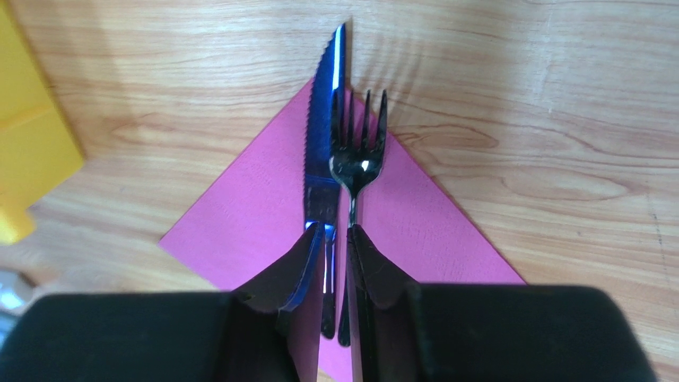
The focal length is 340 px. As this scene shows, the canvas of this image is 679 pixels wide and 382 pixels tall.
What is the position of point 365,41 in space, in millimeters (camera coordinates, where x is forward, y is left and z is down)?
(127, -11, -55)

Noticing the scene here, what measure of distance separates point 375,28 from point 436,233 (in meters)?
0.10

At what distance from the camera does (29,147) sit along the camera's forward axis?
18.3cm

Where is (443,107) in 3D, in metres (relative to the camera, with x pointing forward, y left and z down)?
(0.132, -0.042, -0.032)

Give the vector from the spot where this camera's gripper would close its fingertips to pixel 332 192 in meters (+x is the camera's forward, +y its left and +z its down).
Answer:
(0.019, 0.000, -0.016)

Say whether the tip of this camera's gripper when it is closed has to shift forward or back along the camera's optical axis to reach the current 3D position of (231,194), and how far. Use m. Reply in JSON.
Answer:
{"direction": "forward", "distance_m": 0.052}

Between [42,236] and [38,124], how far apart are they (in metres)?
0.20

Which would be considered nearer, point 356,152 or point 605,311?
point 605,311

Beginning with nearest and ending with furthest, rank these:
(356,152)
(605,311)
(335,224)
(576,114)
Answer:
(605,311) → (576,114) → (356,152) → (335,224)

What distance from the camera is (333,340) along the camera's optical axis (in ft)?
0.87

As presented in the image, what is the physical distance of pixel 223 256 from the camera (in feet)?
0.80

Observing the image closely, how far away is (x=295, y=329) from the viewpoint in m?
0.07

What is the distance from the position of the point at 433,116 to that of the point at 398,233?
0.07 m

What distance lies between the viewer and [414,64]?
0.414 ft

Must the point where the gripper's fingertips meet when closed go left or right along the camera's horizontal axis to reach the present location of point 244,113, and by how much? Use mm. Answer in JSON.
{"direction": "left", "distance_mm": 43}

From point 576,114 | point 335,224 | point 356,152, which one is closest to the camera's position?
point 576,114

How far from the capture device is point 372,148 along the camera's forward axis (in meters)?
0.15

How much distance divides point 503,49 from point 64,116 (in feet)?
0.79

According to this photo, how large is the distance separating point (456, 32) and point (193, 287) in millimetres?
271

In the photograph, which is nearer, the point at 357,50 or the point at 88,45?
the point at 357,50

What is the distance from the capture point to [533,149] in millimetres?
131

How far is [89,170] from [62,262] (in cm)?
18.1

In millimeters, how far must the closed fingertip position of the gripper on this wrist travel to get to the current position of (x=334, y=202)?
25

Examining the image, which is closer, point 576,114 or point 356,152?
point 576,114

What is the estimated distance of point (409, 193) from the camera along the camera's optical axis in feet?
0.53

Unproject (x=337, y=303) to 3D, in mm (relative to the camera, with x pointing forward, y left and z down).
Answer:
(223, -1, 74)

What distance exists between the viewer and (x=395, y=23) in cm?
12.0
